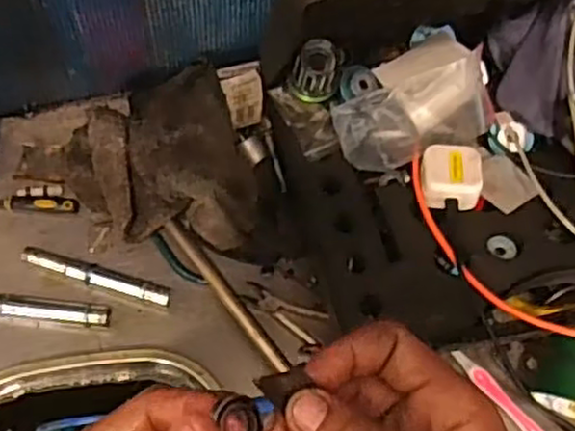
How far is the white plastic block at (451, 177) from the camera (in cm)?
55.2
